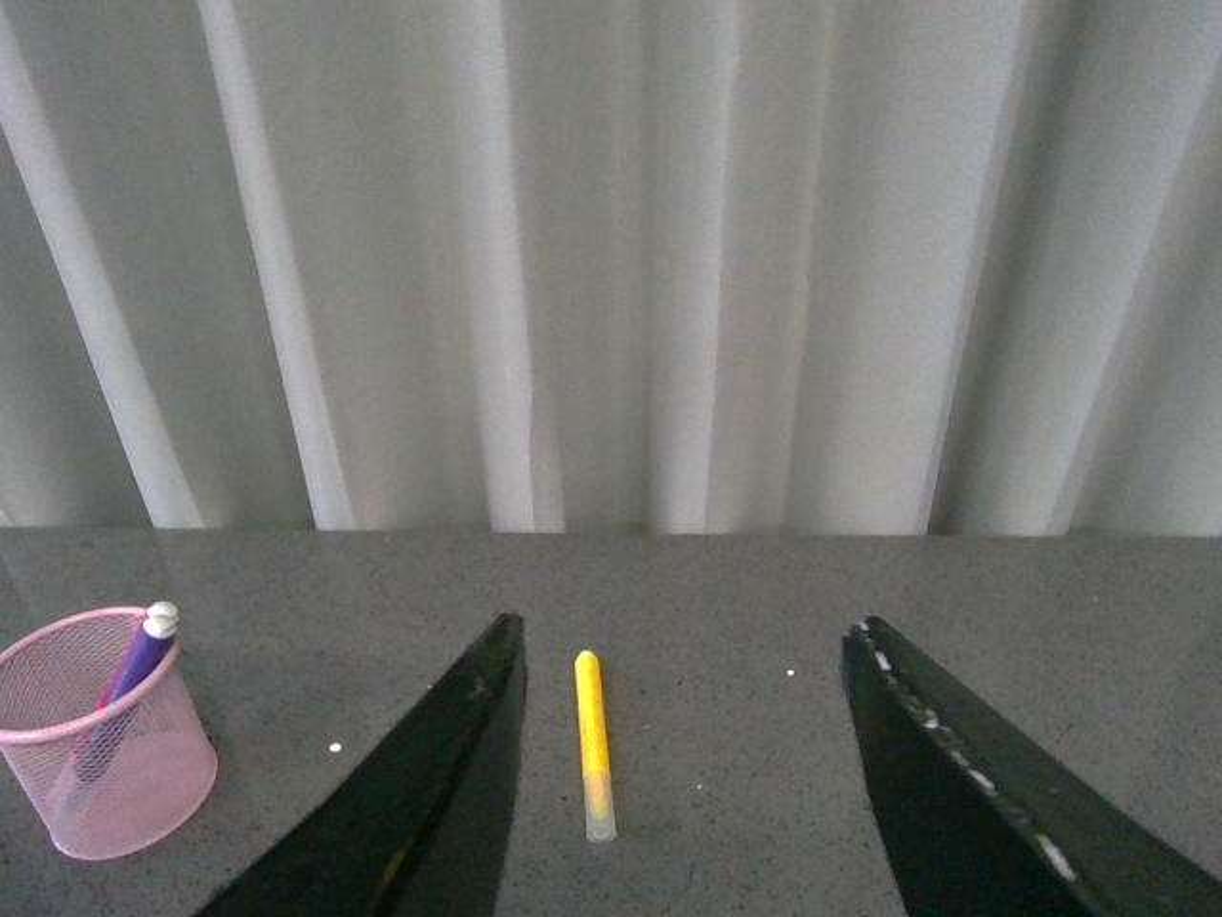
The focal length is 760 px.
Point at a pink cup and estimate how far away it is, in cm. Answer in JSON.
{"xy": [149, 772], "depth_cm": 37.4}
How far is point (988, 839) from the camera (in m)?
0.066
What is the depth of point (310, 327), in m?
0.552
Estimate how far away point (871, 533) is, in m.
0.660
